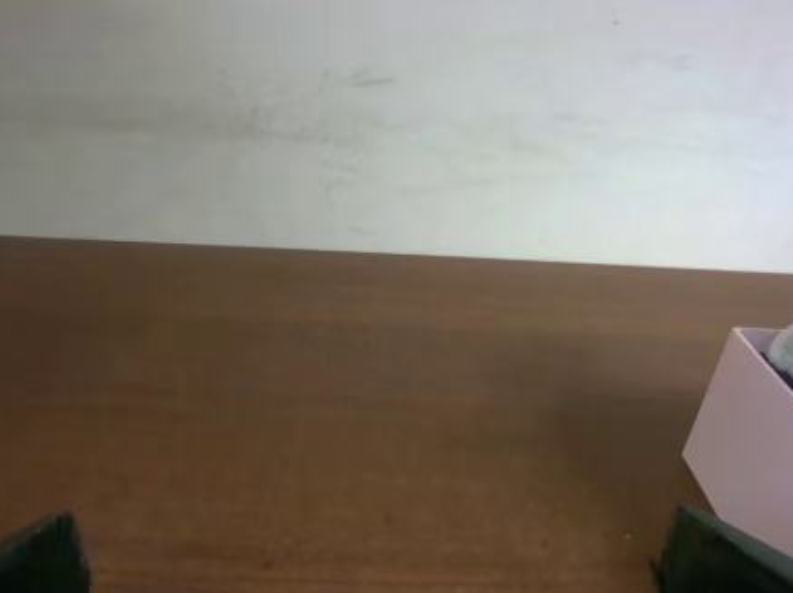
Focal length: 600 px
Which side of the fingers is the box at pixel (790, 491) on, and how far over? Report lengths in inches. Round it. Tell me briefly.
Something like 7 inches to the right.
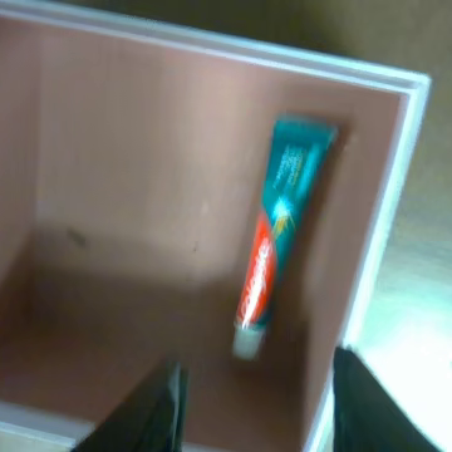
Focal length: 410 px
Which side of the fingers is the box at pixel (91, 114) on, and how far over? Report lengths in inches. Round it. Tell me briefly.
Something like 4 inches to the left.
